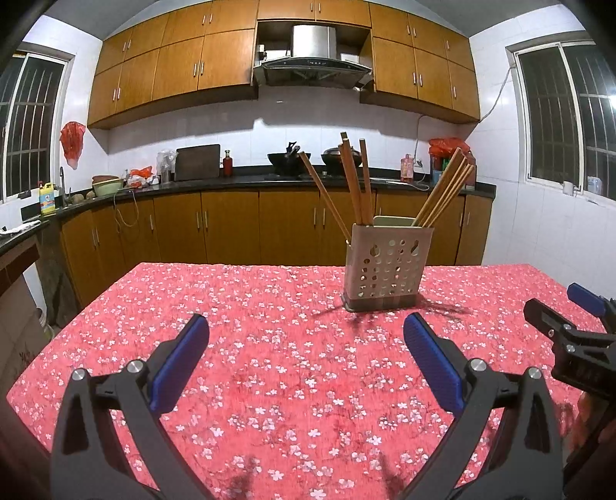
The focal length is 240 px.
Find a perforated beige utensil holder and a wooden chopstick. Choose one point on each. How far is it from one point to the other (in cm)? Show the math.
Perforated beige utensil holder: at (388, 252), depth: about 33.8 cm
Wooden chopstick: at (319, 184), depth: about 30.7 cm
Offset in the image plane: about 13.7 cm
Depth offset = 33.8 - 30.7 = 3.1 cm
Distance = sqrt(offset in the image plane^2 + depth offset^2) = sqrt(13.7^2 + 3.1^2) = 14.0 cm
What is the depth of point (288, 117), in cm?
176.0
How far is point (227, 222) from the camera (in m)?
1.448
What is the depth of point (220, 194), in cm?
138.5
